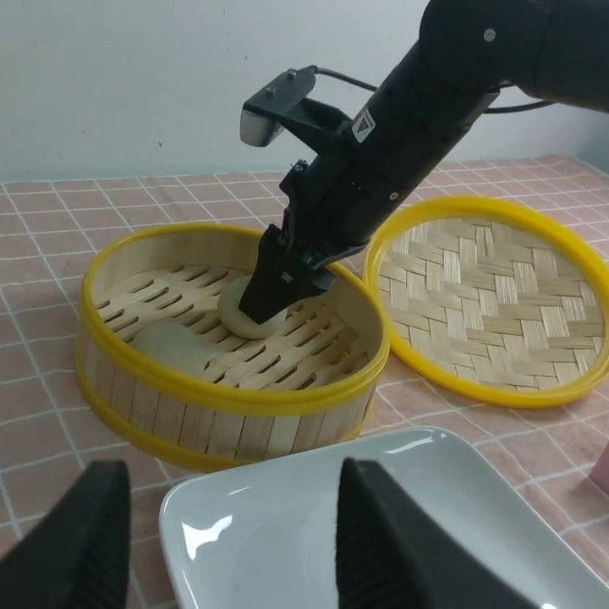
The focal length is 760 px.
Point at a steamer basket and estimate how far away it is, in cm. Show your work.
Position in the image: (277, 403)
Edge pixels: (78, 332), (382, 368)
Size in the image = √((382 − 78)² + (368 − 332)²) = 306 px
Physical size ≈ 19.9 cm
Distance = focal length × physical size / size in the image = 760 × 19.9 / 306 = 49.4 cm
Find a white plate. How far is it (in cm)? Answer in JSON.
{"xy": [246, 518], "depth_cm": 44.9}
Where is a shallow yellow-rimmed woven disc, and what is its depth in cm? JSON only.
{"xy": [502, 297], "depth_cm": 68.8}
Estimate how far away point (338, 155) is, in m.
0.459
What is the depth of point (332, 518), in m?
0.463
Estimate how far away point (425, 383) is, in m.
0.605
